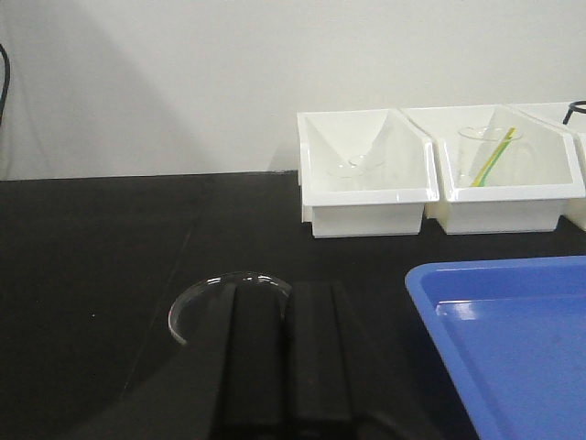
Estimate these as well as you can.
distance camera to the surface at [395, 61] (cm): 72.0
the surface at [101, 36] depth estimate (cm): 71.7
the surface at [172, 353] vs the surface at [57, 300] farther: surface at [57, 300]
